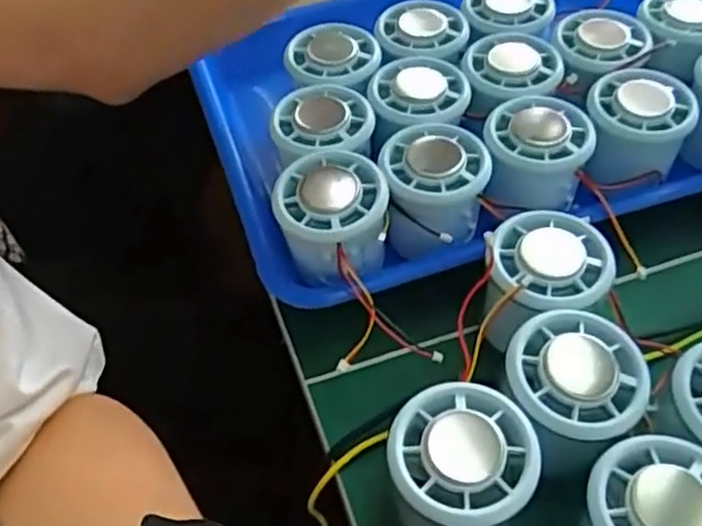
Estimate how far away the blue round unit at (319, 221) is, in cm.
37.2
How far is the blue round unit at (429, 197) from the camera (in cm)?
38.2
